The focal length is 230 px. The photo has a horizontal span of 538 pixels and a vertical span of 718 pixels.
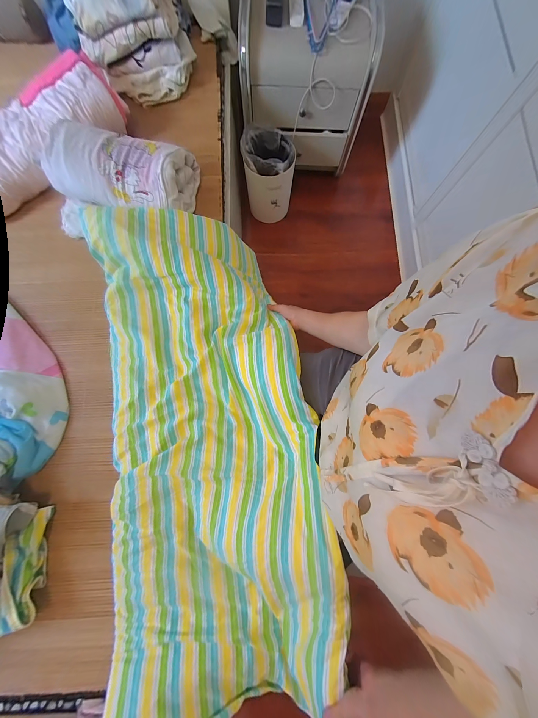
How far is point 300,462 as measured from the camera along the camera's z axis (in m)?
0.485

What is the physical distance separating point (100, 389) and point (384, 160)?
1639mm

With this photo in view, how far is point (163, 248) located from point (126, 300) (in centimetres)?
16.1

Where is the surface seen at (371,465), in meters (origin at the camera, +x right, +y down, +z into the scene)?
(0.114, 0.118, 0.255)

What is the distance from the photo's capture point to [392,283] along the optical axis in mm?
1077

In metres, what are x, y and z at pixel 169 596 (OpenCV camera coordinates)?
(-0.203, 0.485, 0.469)

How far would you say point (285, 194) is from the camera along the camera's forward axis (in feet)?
3.338

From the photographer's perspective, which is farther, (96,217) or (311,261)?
(311,261)

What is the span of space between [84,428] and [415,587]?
0.711 m

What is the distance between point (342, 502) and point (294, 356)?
11.50 inches

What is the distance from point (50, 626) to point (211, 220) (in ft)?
3.384

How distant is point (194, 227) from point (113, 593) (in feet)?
2.921

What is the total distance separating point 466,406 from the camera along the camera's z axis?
194 mm

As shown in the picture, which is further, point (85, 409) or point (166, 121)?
point (166, 121)

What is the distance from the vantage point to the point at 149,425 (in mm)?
536

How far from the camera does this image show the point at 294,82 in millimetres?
882

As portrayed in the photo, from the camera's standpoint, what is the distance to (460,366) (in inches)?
8.00

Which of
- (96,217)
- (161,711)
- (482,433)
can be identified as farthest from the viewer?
(96,217)

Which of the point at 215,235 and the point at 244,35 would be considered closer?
the point at 215,235

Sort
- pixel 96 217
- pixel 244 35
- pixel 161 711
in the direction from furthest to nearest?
pixel 244 35, pixel 96 217, pixel 161 711

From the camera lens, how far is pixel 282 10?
77.3 cm

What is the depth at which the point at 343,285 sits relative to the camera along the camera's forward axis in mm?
1082

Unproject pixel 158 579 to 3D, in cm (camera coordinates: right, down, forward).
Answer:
(-22.9, 45.6, 47.5)
